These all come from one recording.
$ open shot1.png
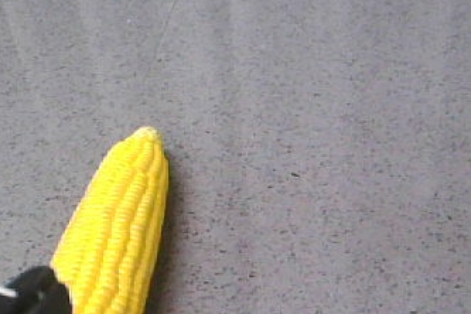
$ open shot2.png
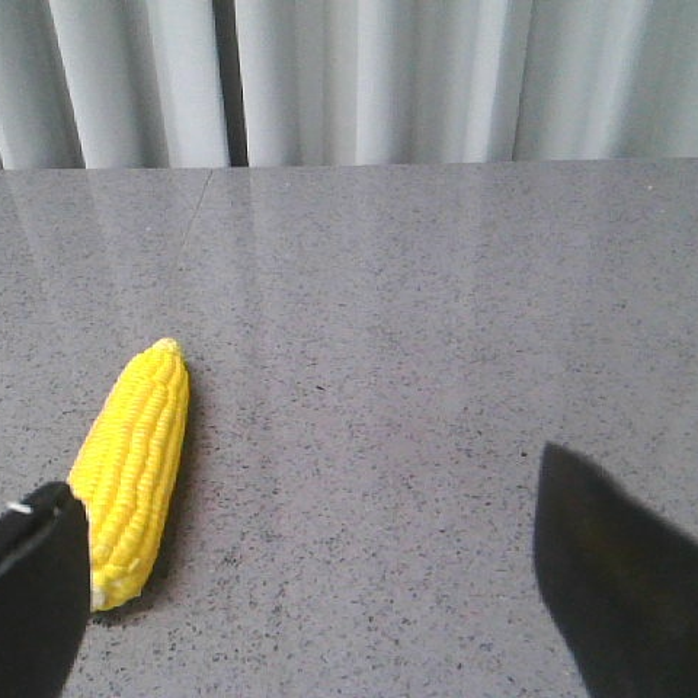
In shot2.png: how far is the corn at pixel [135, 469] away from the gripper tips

9.1 inches

